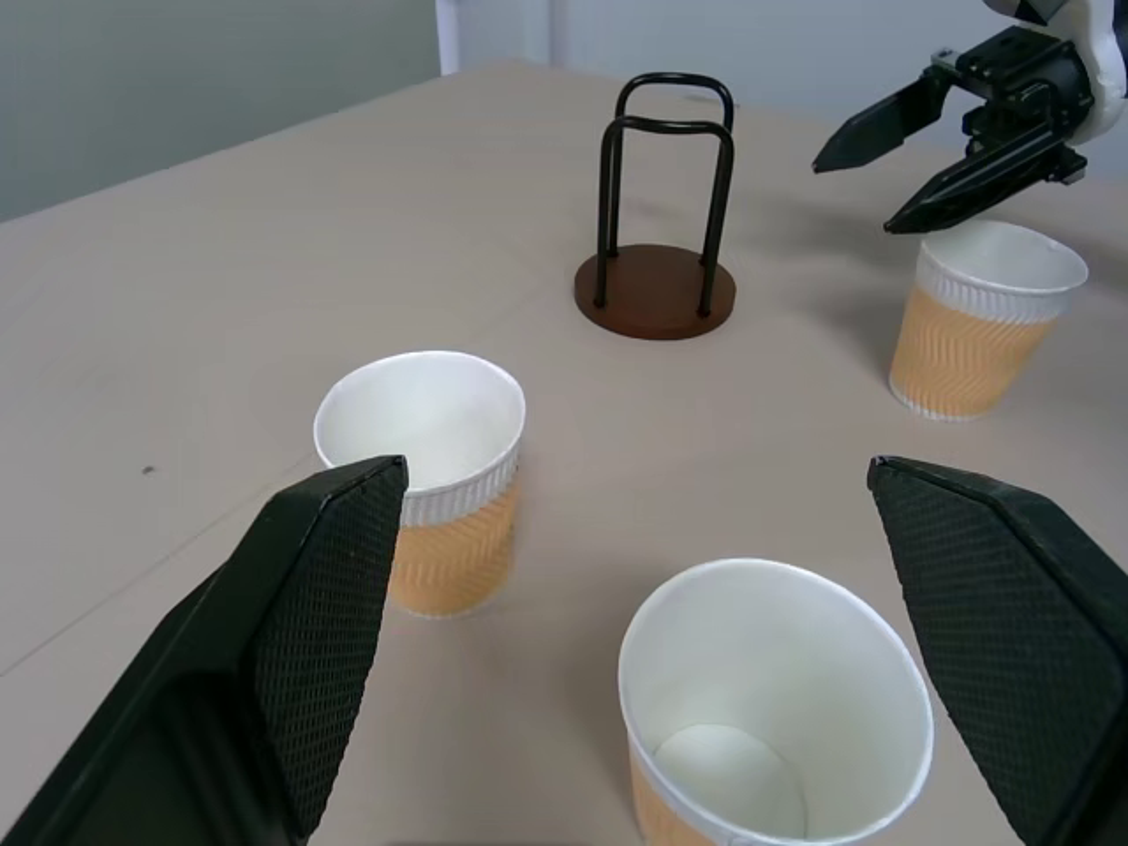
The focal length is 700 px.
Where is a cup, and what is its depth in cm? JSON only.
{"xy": [445, 409], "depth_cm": 26.4}
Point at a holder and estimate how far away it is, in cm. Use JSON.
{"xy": [656, 291], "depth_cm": 44.4}
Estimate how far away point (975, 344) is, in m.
0.31
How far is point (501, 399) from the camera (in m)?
0.26
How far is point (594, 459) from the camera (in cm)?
34.7
